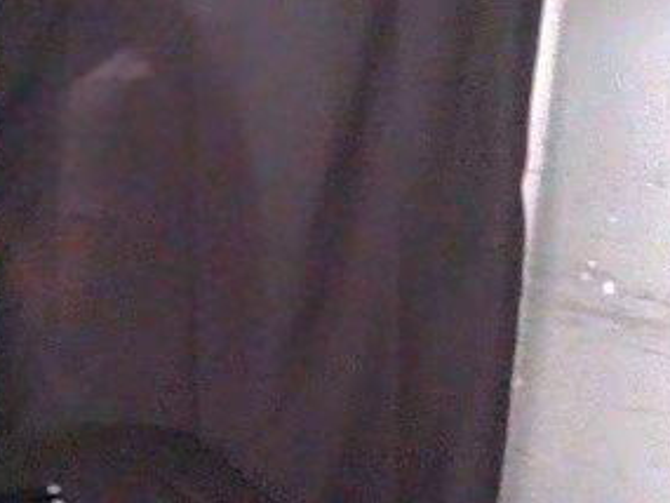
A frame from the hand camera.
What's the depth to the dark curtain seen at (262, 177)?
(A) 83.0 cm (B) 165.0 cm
(A) 83.0 cm
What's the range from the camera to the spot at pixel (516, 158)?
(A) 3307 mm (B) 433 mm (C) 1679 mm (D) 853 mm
(D) 853 mm
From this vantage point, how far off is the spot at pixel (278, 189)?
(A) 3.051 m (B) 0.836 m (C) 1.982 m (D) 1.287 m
(B) 0.836 m
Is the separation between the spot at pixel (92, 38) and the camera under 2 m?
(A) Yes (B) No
(A) Yes
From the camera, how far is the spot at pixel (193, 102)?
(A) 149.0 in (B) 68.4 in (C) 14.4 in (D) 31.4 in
(D) 31.4 in
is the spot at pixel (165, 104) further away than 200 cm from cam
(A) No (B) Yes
(A) No
